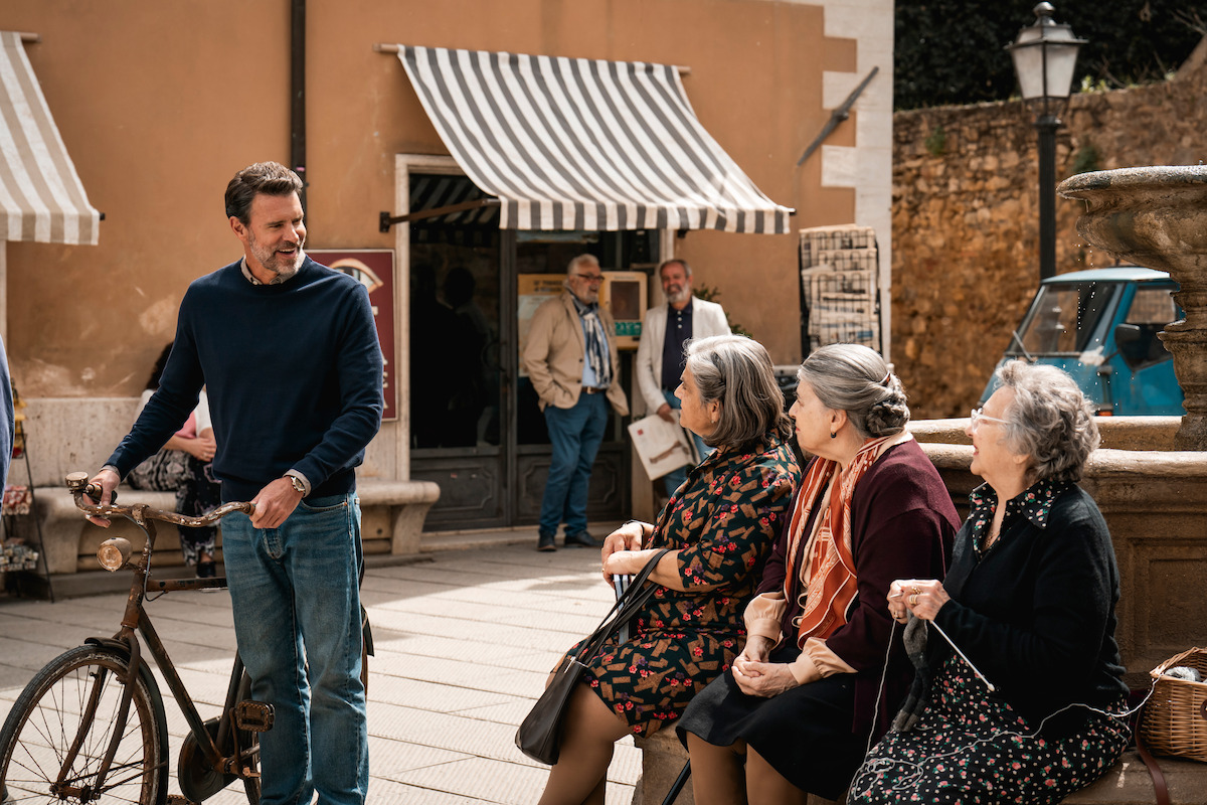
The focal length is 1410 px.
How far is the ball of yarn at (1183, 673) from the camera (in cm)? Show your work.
Edge pixels: (1164, 672), (1203, 680)
Actual size ≈ 9.1 cm
Apparent size = √((1203 − 1164)² + (680 − 672)²) = 40 px
Depth = focal length × actual size / apparent size = 1410 × 9.1 / 40 = 320.8 cm
